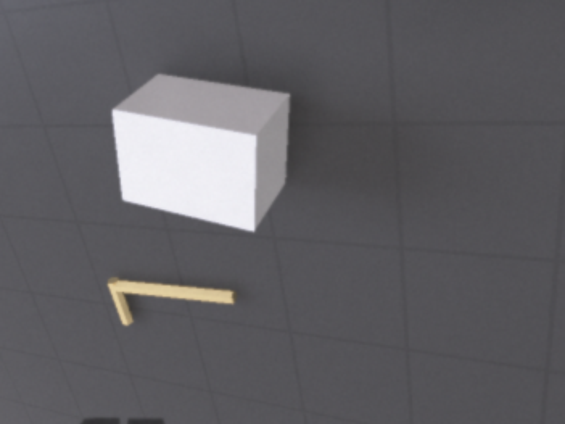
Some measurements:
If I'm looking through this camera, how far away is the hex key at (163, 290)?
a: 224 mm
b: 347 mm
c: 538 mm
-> a: 224 mm
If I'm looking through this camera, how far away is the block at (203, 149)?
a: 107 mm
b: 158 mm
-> b: 158 mm
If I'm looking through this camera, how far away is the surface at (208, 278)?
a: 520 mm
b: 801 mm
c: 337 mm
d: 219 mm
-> d: 219 mm
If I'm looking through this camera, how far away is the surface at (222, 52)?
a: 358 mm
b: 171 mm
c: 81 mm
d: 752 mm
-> b: 171 mm
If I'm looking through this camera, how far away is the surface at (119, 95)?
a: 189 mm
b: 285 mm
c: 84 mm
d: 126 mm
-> a: 189 mm
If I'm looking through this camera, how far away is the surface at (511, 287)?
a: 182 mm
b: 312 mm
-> a: 182 mm
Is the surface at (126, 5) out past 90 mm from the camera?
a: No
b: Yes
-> b: Yes
